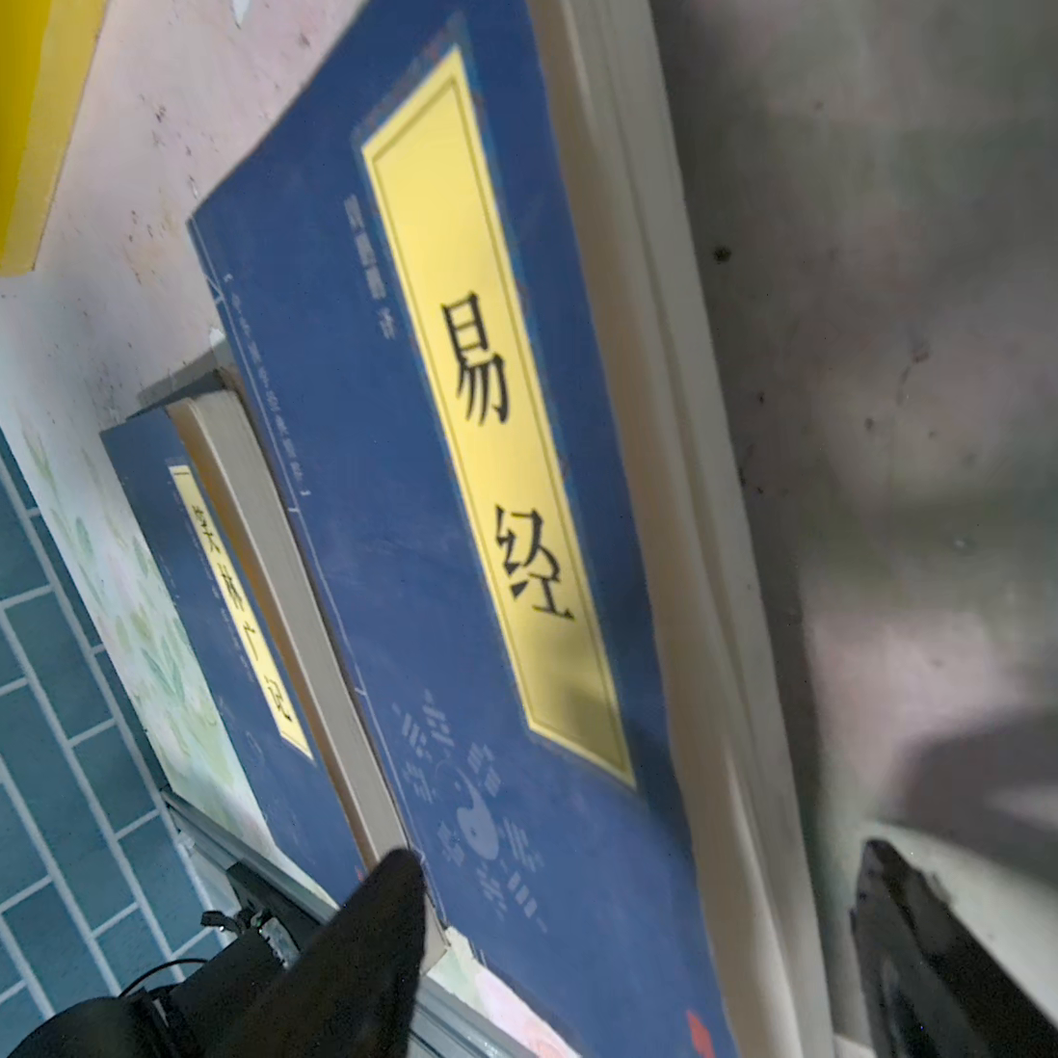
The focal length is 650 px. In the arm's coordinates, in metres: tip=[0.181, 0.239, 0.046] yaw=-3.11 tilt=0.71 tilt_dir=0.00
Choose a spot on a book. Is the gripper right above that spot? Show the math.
Book: pixel (442, 245)
Where the gripper would land: (645, 850)
Offset right in the picture ≈ -0.039 m
Offset up in the picture ≈ 0.078 m
Picture right, in the arm's axes = (cos(yaw), sin(yaw)) = (cos(-3.11), sin(-3.11)) = (-1.000, -0.032)
Picture up, in the arm's axes = (-sin(yaw), cos(yaw)) = (0.032, -1.000)
Move = offset right · picture right + offset up · picture up = -0.039 · (-1.000, -0.032) + 0.078 · (0.032, -1.000) = (0.041, -0.077) m
Target = tip + move = (0.181, 0.239) + (0.041, -0.077) = (0.222, 0.162) m
Distance to move = √(0.041² + (-0.077)²) = 0.087 m
Lined up (within 0.02 m)? 0.087 ≥ 0.02, so no
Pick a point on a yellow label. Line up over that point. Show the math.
Yellow label: pixel (430, 176)
Where the gripper would land: (645, 850)
Offset right in the picture ≈ -0.039 m
Offset up in the picture ≈ 0.086 m
Picture right, in the arm's axes = (cos(yaw), sin(yaw)) = (cos(-3.11), sin(-3.11)) = (-1.000, -0.032)
Picture up, in the arm's axes = (-sin(yaw), cos(yaw)) = (0.032, -1.000)
Move = offset right · picture right + offset up · picture up = -0.039 · (-1.000, -0.032) + 0.086 · (0.032, -1.000) = (0.042, -0.085) m
Target = tip + move = (0.181, 0.239) + (0.042, -0.085) = (0.223, 0.154) m
Distance to move = √(0.042² + (-0.085)²) = 0.095 m
Lined up to begin with (within 0.02 m)? 0.095 ≥ 0.02, so no
